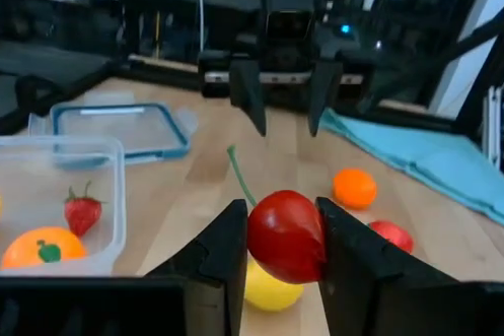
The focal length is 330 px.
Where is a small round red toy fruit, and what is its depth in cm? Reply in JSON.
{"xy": [285, 237], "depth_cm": 8.9}
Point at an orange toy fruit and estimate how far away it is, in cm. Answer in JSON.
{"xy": [44, 249], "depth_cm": 22.1}
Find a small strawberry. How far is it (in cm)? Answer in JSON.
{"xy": [82, 214], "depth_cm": 29.4}
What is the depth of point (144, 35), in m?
2.381
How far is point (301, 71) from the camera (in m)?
0.343
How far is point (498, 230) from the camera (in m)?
0.409
